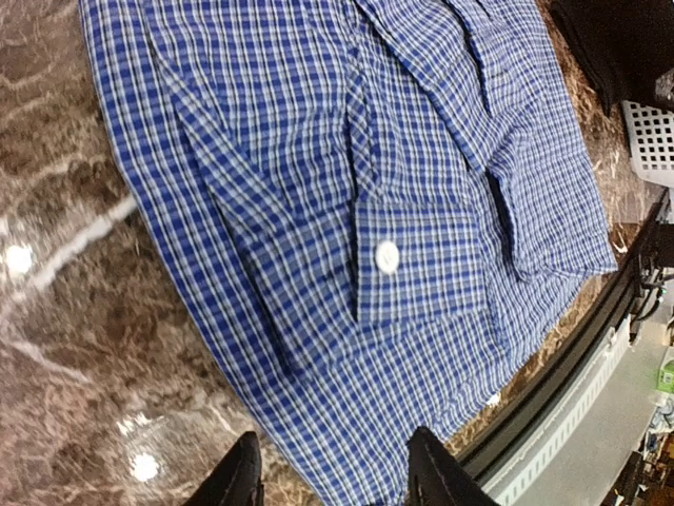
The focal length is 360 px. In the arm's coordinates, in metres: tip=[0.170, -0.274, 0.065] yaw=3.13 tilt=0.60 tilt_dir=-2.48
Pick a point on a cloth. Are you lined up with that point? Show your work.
Cloth: at (291, 136)
Going straight down, the gripper lands at: (287, 397)
Error right in the picture ≈ 0.006 m
Error up in the picture ≈ 0.094 m
Picture right, in the arm's axes = (cos(yaw), sin(yaw)) = (cos(3.13), sin(3.13)) = (-1.000, 0.012)
Picture up, in the arm's axes = (-sin(yaw), cos(yaw)) = (-0.012, -1.000)
Move = error right × picture right + error up × picture up = 0.006 × (-1.000, 0.012) + 0.094 × (-0.012, -1.000) = (-0.007, -0.094) m
Goal = tip + move = (0.170, -0.274) + (-0.007, -0.094) = (0.163, -0.368) m
Length of the move = √((-0.007)² + (-0.094)²) = 0.094 m
Lined up (within 0.02 m)? 0.094 ≥ 0.02, so no
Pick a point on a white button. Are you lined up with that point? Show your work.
White button: at (387, 255)
Going straight down, the gripper lands at: (287, 397)
Error right in the picture ≈ 0.044 m
Error up in the picture ≈ 0.051 m
Picture right, in the arm's axes = (cos(yaw), sin(yaw)) = (cos(3.13), sin(3.13)) = (-1.000, 0.012)
Picture up, in the arm's axes = (-sin(yaw), cos(yaw)) = (-0.012, -1.000)
Move = error right × picture right + error up × picture up = 0.044 × (-1.000, 0.012) + 0.051 × (-0.012, -1.000) = (-0.045, -0.050) m
Goal = tip + move = (0.170, -0.274) + (-0.045, -0.050) = (0.125, -0.324) m
Length of the move = √((-0.045)² + (-0.050)²) = 0.067 m
Lined up (within 0.02 m)? 0.067 ≥ 0.02, so no
